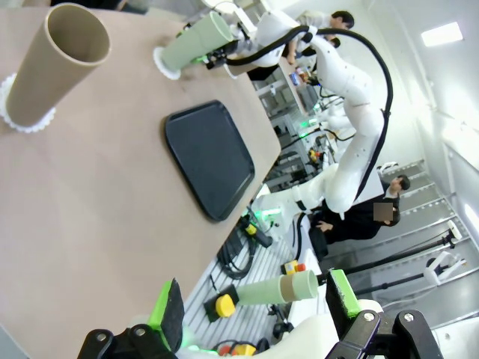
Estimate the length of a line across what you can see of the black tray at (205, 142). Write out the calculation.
Actual span ≈ 26.5 cm
Edges: (188, 109), (236, 204)
Span in pixels = √((236 − 188)² + (204 − 109)²) = 106 px
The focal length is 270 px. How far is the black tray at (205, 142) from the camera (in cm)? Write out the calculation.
Distance = focal length × actual span / span in pixels = 270 × 26.5 / 106 = 67.5 cm
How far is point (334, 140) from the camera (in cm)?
260.7
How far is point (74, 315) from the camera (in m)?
0.27
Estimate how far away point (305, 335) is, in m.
0.40
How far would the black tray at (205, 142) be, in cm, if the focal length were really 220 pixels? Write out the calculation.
Distance = focal length × actual span / span in pixels = 220 × 26.5 / 106 = 55.0 cm
